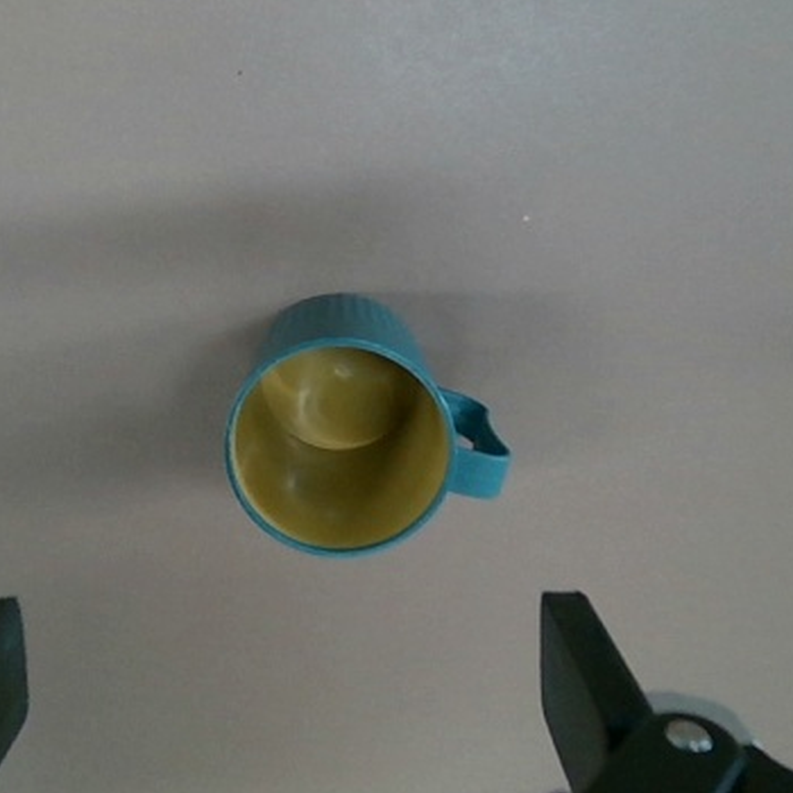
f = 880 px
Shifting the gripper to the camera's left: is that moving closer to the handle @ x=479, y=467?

no

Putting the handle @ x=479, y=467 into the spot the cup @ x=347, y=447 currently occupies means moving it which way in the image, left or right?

left

